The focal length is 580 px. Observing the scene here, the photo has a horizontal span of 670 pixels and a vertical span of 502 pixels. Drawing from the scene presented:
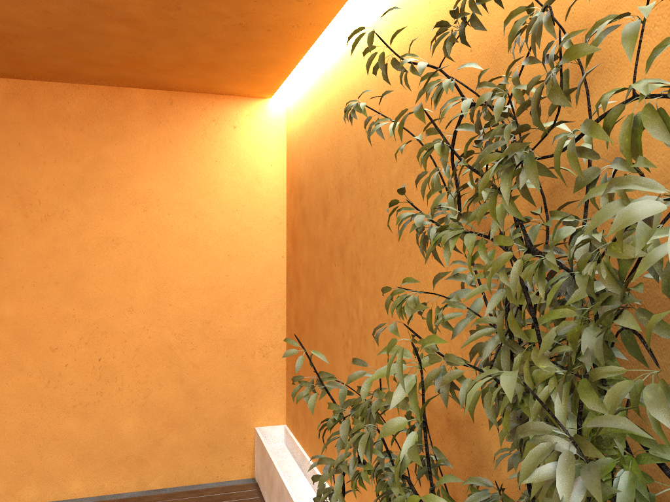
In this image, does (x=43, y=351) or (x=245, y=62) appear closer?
(x=245, y=62)

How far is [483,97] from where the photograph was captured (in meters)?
1.23

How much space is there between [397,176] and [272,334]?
2470 millimetres

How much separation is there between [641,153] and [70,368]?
420 cm

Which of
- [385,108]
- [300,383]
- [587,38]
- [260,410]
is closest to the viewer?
[587,38]

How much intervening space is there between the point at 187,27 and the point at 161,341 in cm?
233

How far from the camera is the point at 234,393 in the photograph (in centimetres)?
453

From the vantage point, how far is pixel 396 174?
2.50m

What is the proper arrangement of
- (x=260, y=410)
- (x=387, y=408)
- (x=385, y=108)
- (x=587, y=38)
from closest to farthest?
(x=587, y=38) < (x=387, y=408) < (x=385, y=108) < (x=260, y=410)

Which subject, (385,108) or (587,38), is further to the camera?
(385,108)

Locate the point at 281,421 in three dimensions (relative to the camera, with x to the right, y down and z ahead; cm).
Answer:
(-43, 137, 464)

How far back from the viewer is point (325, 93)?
3.54 metres

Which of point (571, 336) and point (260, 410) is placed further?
point (260, 410)

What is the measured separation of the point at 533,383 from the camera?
957 mm

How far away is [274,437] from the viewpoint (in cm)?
461

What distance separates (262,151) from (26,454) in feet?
9.16

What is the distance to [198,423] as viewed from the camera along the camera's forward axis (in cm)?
445

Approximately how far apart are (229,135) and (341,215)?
65.8 inches

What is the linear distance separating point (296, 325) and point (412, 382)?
3279 mm

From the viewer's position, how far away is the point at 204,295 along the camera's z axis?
4454 millimetres

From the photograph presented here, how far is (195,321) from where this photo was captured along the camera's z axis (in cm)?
444

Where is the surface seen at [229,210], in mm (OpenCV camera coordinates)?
(-815, -312, 4502)

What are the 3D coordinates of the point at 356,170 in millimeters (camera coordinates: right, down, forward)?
(110, -414, 2997)
